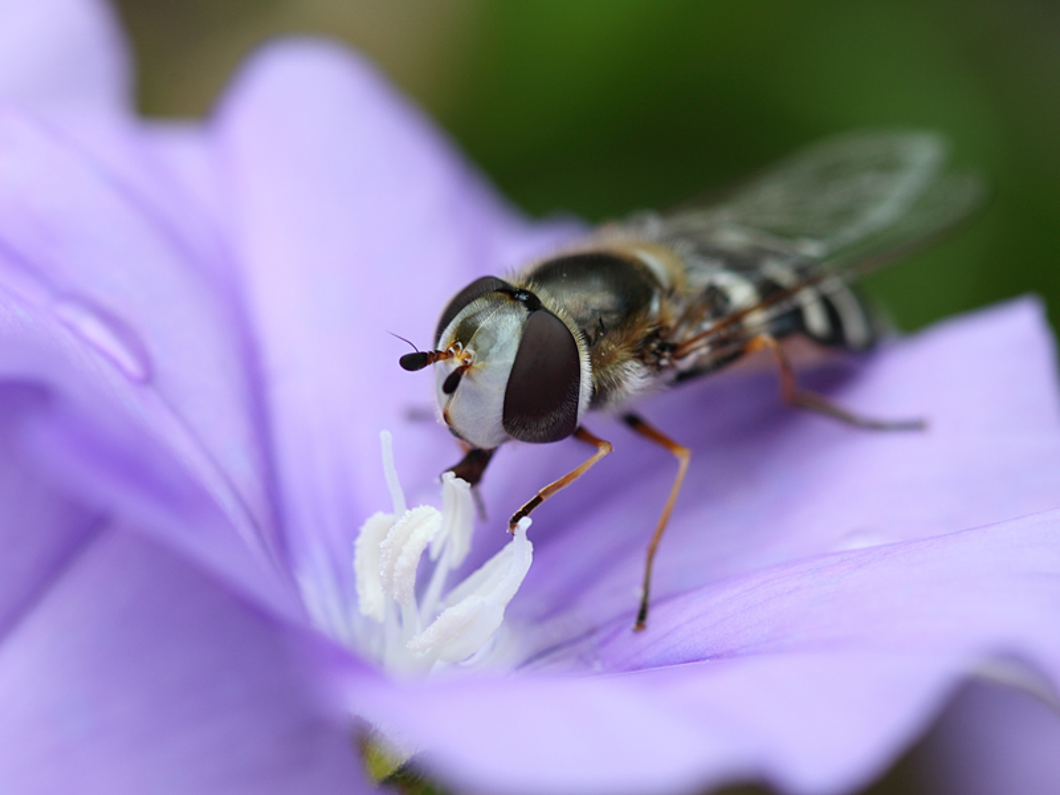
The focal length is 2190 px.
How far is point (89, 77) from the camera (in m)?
0.045
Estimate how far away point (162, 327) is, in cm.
3.6
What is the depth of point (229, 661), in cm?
3.1
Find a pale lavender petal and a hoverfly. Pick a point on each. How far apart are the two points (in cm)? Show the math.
Pale lavender petal: at (347, 277), depth: about 4.1 cm
Hoverfly: at (690, 302), depth: about 3.7 cm
Gap in the image plane: about 0.6 cm
Depth gap = 4.1 - 3.7 = 0.4 cm
Straight-line distance = sqrt(gap in the image plane^2 + depth gap^2) = sqrt(0.6^2 + 0.4^2) = 0.7 cm
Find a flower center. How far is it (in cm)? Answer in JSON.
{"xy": [429, 608], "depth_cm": 3.7}
